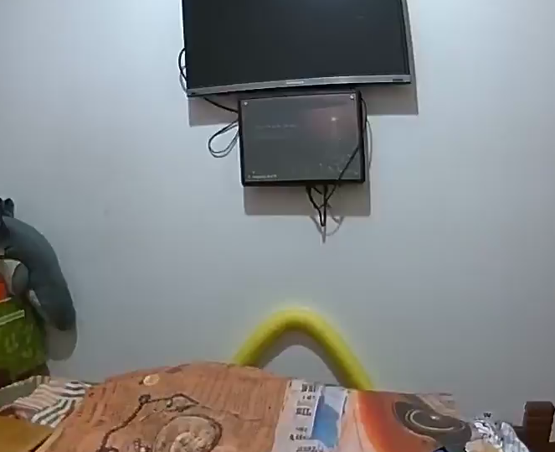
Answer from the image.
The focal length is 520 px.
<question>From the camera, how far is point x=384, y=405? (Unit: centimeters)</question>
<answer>88.4</answer>
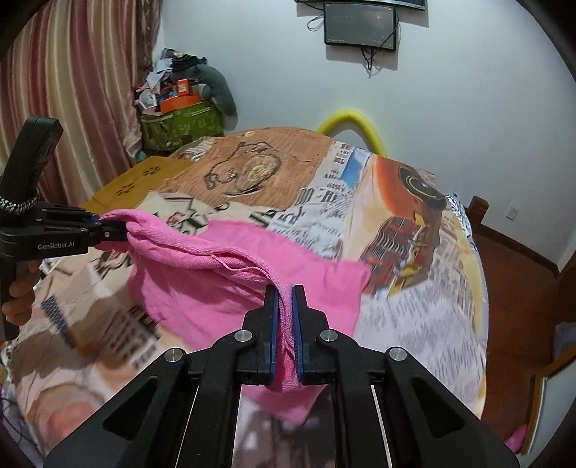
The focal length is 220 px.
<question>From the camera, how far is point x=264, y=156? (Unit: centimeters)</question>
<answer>58.8</answer>
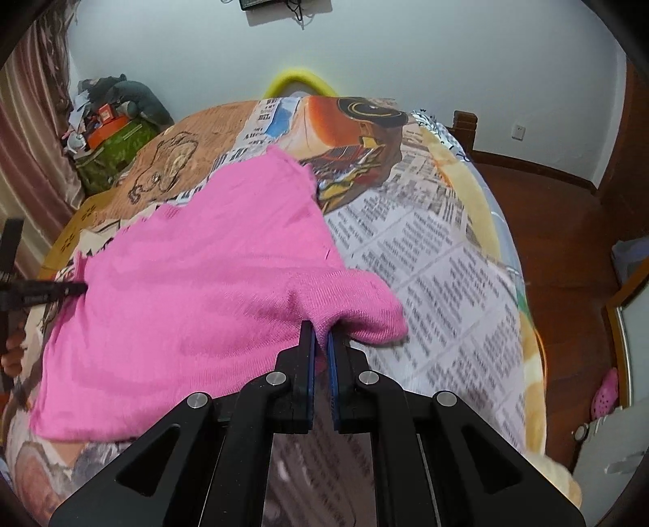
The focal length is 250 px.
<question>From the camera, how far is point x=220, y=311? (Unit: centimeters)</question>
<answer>13.6</answer>
